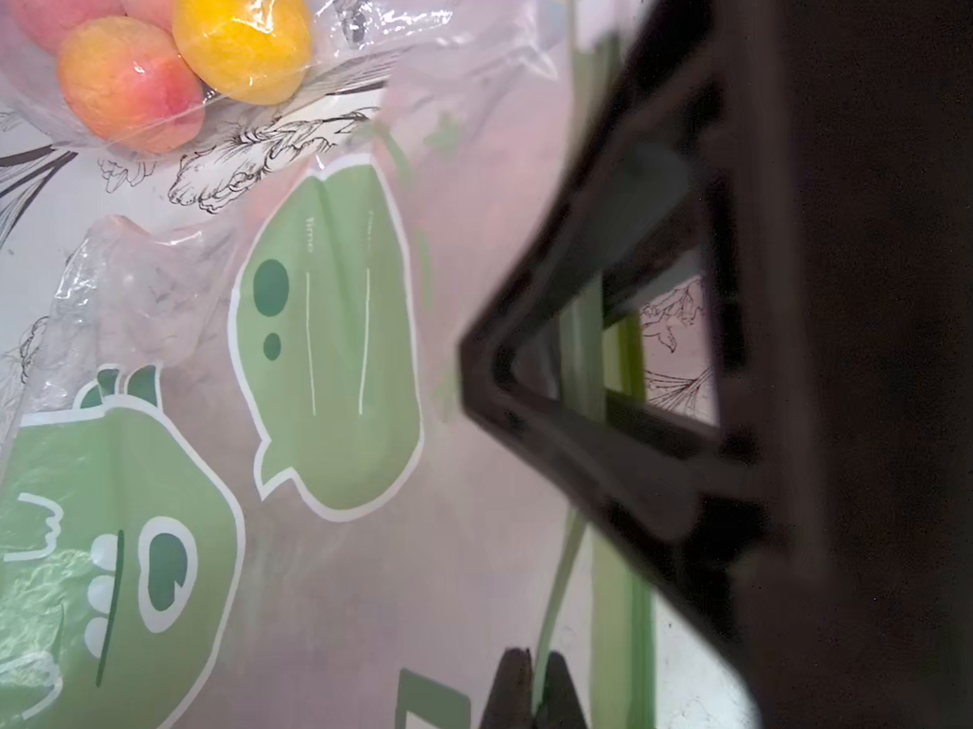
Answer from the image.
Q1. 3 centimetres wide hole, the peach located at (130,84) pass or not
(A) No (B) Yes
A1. A

